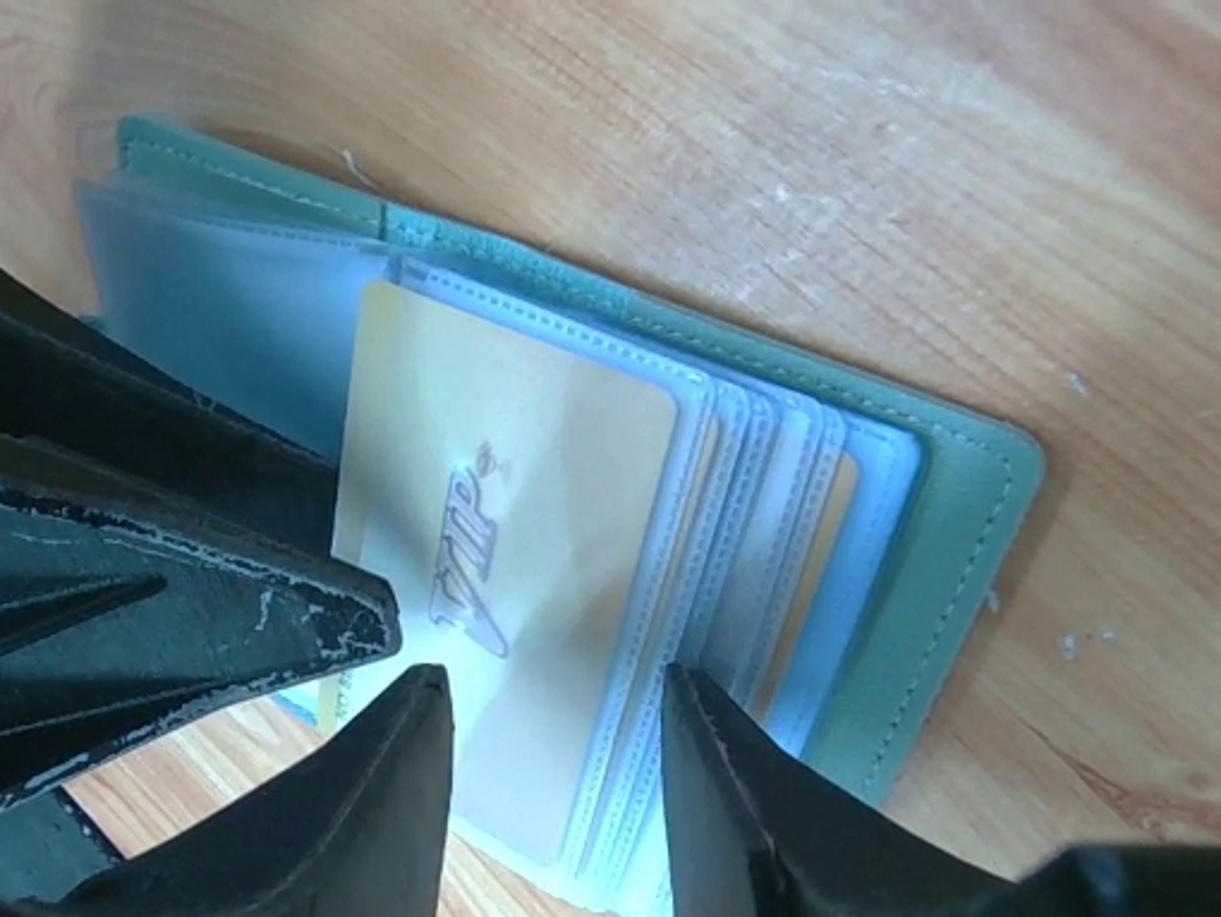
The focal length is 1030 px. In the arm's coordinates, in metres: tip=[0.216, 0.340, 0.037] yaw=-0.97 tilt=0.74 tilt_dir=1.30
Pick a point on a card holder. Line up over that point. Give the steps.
Card holder: pixel (985, 460)
Spot straight below the gripper: (556, 663)
Gap right in the image ~ 0.057 m
Gap up in the image ~ 0.036 m
Image right, in the arm's axes = (cos(yaw), sin(yaw)) = (cos(-0.97), sin(-0.97)) = (0.565, -0.825)
Image up, in the arm's axes = (-sin(yaw), cos(yaw)) = (0.825, 0.565)
Move = gap right * image right + gap up * image up = 0.057 * (0.565, -0.825) + 0.036 * (0.825, 0.565) = (0.062, -0.027) m
New position = tip + move = (0.216, 0.340) + (0.062, -0.027) = (0.278, 0.313) m
Length of the move = sqrt(0.062**2 + (-0.027)**2) = 0.068 m
Lined up already (within 0.02 m)? 0.068 >= 0.02, so no
